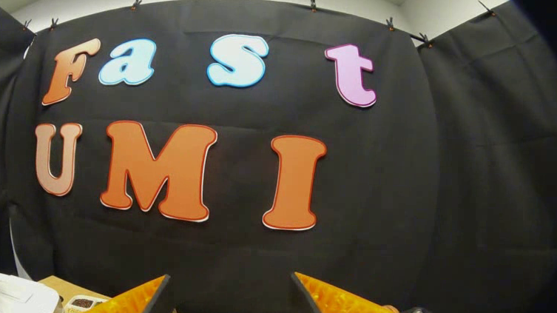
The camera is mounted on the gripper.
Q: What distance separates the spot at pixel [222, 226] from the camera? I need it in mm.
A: 618mm.
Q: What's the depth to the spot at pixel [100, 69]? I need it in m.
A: 0.585m.
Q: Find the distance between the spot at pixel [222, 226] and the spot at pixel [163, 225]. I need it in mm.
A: 175mm.
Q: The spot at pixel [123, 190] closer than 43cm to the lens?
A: No.
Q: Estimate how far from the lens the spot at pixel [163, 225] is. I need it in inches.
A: 23.2in.
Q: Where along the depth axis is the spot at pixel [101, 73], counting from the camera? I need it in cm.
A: 58.4cm.
